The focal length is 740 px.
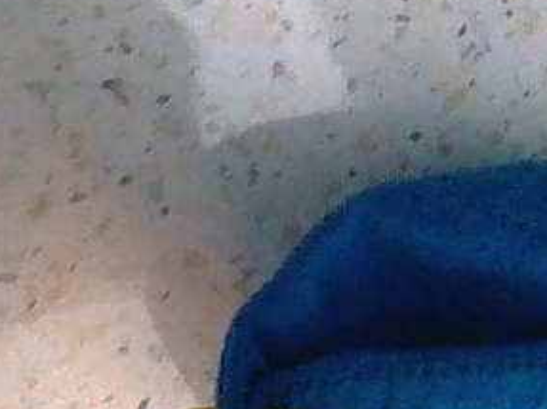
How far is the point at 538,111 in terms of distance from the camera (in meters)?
0.133

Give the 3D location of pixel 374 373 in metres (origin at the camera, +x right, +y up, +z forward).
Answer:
(0.016, -0.026, 0.117)

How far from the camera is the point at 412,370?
0.393ft

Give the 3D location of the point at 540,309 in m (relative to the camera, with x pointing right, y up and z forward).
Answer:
(0.046, -0.018, 0.131)

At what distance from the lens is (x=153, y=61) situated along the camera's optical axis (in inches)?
4.37

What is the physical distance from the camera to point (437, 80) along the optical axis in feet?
0.411

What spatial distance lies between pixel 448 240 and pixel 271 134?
0.114 feet

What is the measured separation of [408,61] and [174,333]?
60 mm

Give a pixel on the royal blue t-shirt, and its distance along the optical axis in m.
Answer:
(519,358), 0.127 m

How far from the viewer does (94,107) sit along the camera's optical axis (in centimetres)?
11.1

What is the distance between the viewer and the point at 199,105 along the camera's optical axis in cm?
11.5

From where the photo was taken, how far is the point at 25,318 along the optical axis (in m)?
0.118

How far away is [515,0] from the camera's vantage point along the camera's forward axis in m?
0.125

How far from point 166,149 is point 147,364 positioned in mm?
38

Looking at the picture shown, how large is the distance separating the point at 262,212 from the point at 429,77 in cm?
3.6

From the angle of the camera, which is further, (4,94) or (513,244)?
(513,244)
